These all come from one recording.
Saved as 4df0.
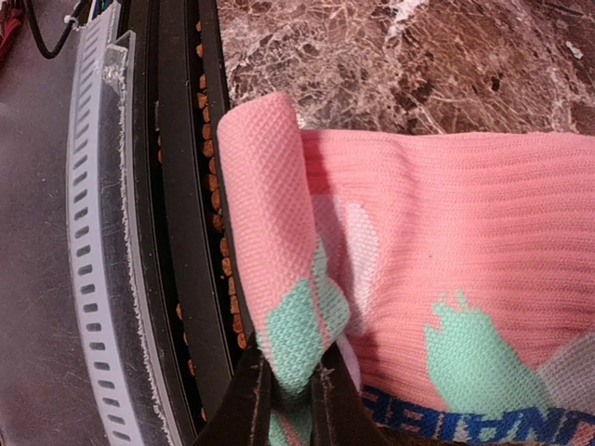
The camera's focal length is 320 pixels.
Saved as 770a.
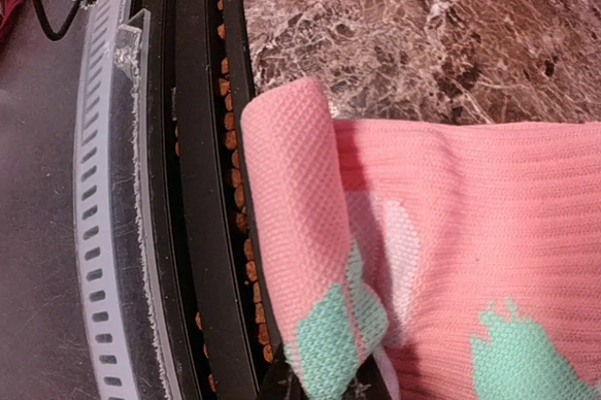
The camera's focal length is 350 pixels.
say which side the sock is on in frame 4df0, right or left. right
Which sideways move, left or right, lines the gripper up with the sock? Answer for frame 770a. right
